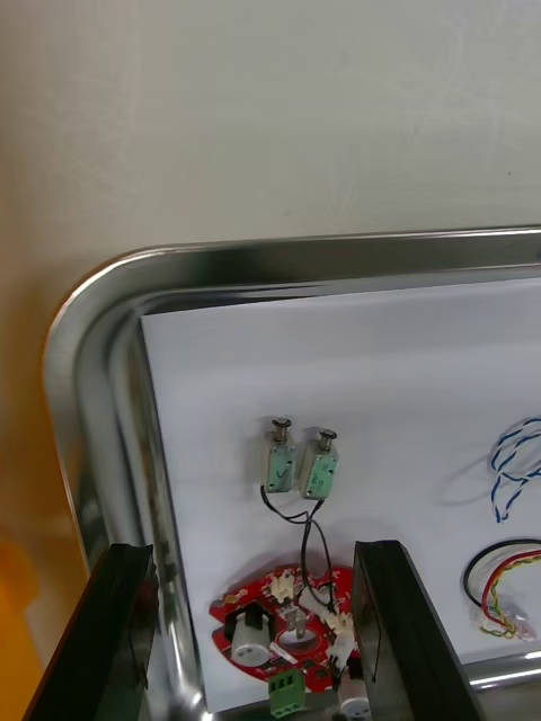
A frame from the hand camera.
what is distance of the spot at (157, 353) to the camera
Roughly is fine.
I'd estimate 15 centimeters.
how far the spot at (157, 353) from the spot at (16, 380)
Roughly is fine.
I'd say 5 centimeters.
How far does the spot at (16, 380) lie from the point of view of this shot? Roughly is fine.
Depth: 15 centimeters.
